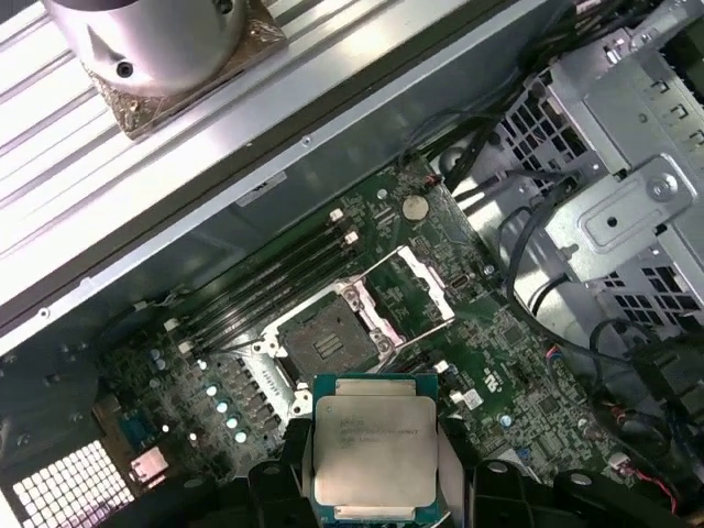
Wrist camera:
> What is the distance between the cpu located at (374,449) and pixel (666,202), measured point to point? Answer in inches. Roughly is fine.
9 inches
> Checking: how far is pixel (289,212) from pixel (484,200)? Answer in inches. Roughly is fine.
6 inches
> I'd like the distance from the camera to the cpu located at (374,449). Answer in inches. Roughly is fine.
6 inches
